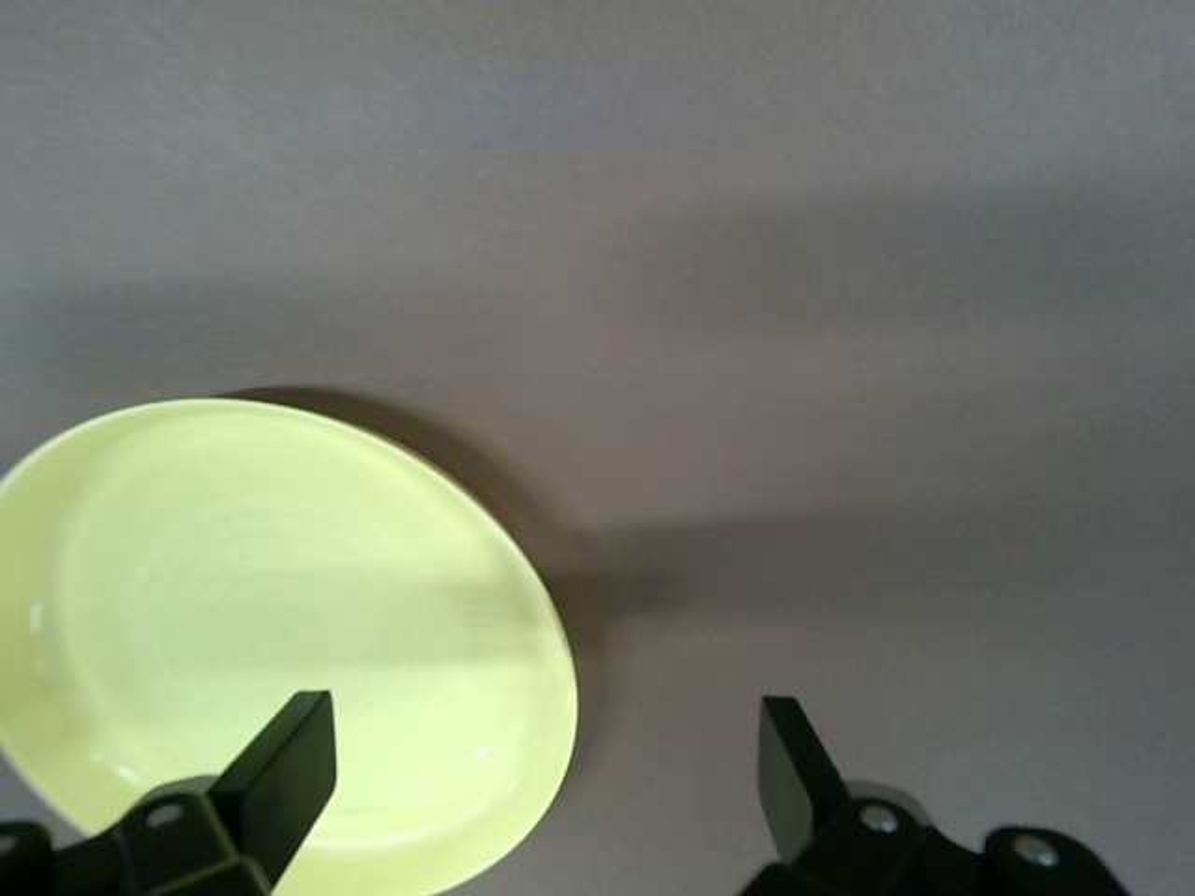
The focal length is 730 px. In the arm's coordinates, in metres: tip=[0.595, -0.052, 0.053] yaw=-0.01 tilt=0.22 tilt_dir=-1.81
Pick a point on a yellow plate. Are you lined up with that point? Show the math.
Yellow plate: at (213, 559)
Where the gripper would land: (573, 586)
Gap right in the image ≈ -0.109 m
Gap up in the image ≈ 0.010 m
Image right, in the arm's axes = (cos(yaw), sin(yaw)) = (cos(-0.01), sin(-0.01)) = (1.000, -0.010)
Image up, in the arm's axes = (-sin(yaw), cos(yaw)) = (0.010, 1.000)
Move = gap right · image right + gap up · image up = -0.109 · (1.000, -0.010) + 0.010 · (0.010, 1.000) = (-0.109, 0.011) m
New position = tip + move = (0.595, -0.052) + (-0.109, 0.011) = (0.486, -0.041) m
Distance to move = √((-0.109)² + 0.011²) = 0.110 m
Lined up (within 0.02 m)? 0.110 ≥ 0.02, so no
